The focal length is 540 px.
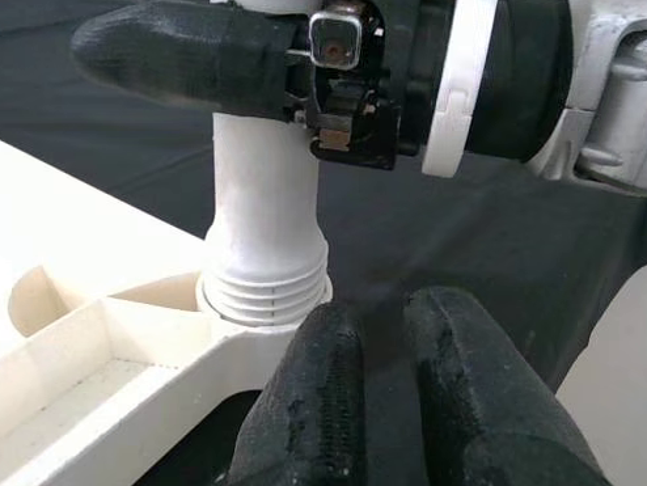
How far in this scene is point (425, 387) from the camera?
0.078m

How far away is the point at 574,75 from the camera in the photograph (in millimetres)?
134

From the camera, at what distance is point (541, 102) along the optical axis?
5.44 inches

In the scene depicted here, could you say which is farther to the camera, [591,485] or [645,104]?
[645,104]

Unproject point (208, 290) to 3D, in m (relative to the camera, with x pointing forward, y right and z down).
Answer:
(0.230, -0.048, 0.020)

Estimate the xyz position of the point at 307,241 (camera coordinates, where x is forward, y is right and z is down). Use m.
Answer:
(0.219, -0.006, 0.000)

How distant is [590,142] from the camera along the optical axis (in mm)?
144

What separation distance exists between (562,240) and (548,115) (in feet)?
0.941

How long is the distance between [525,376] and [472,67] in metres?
0.090

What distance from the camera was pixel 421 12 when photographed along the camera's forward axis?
0.134m

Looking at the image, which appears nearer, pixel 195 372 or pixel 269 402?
pixel 269 402

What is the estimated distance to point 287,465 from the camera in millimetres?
60

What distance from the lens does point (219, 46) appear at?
13.8cm

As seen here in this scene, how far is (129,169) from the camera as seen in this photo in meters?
0.432

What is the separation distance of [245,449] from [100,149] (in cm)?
44.4

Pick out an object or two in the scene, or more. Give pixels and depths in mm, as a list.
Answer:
- ribbed socket collar (262, 291): 218 mm

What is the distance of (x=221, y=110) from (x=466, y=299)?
0.095m

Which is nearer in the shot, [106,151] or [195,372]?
[195,372]
